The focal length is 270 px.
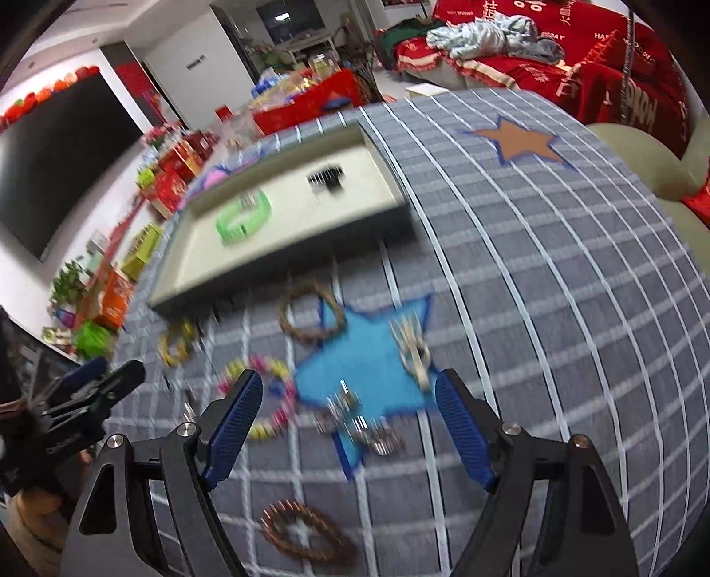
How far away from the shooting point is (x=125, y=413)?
0.23 meters

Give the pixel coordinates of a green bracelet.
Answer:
(243, 218)

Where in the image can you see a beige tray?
(191, 284)

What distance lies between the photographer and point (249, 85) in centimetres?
323.3

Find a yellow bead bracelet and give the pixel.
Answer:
[178, 344]

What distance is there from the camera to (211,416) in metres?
0.08

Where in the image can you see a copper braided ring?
(306,533)

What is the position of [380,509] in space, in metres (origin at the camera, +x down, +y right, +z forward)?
(0.121, 0.019, 0.126)

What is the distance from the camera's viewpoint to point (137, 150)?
1886 millimetres

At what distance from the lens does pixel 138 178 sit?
1.86 m

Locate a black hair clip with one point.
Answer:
(327, 176)

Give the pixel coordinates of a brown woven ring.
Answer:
(311, 318)

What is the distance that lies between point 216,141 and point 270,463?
357.0 cm

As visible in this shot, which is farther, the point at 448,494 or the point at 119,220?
the point at 119,220

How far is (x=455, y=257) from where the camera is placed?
198 mm

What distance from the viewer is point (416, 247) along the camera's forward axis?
214 mm

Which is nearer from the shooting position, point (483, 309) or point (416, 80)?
point (483, 309)

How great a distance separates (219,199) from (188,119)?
15.736ft

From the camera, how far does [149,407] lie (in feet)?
0.71

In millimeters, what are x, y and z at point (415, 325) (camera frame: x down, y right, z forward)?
(15, 45, 180)

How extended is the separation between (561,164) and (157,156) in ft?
9.78

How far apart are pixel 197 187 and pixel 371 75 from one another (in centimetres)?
78.0

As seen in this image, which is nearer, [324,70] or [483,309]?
[483,309]
